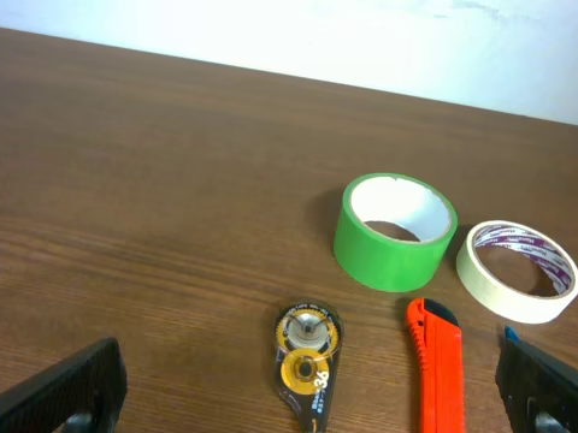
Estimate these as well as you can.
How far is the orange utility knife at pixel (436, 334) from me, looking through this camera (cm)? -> 25.9 centimetres from the camera.
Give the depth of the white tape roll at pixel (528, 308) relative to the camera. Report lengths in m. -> Depth: 0.284 metres.
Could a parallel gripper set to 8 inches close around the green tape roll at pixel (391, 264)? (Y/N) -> Y
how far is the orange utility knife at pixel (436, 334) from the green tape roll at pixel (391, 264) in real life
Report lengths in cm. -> Somewhere around 5.6 centimetres.
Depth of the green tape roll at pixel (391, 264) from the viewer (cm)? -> Maybe 28.0 centimetres.
